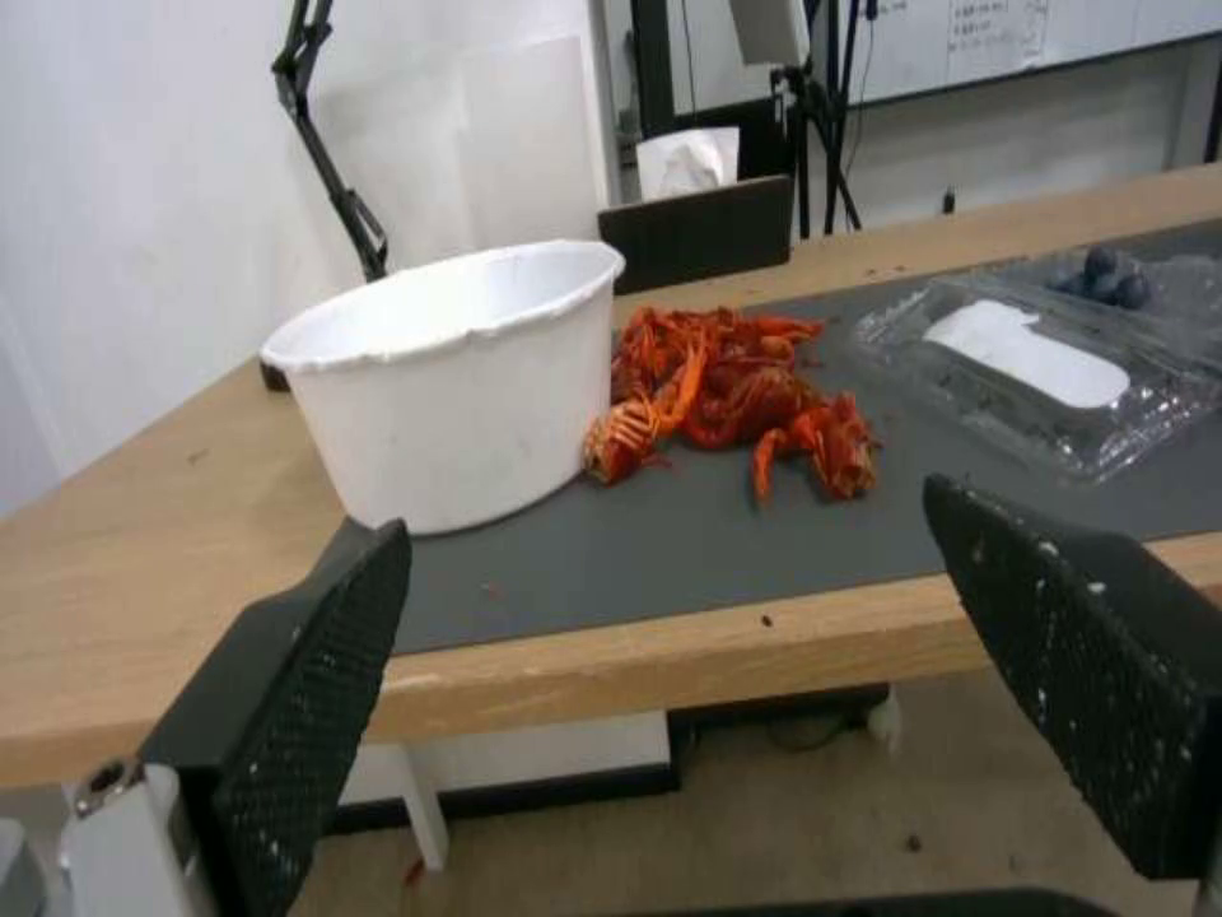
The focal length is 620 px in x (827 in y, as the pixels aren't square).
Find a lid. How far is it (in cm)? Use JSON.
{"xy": [1031, 364], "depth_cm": 34.5}
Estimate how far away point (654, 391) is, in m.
0.46
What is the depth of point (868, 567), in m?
0.27
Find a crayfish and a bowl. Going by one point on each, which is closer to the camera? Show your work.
Crayfish: at (733, 389), depth ≈ 38.4 cm
Bowl: at (446, 381), depth ≈ 31.6 cm
Depths: 31.6 < 38.4
Closer to the camera: bowl
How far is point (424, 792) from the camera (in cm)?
110.7
